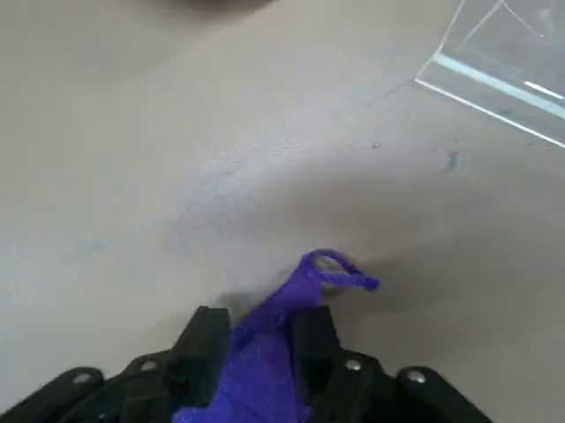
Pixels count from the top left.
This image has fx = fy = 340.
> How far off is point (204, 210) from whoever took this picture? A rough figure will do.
19 centimetres
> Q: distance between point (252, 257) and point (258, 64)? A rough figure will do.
10 centimetres
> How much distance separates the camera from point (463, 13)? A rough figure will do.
16 centimetres
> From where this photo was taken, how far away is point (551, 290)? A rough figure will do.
17 centimetres
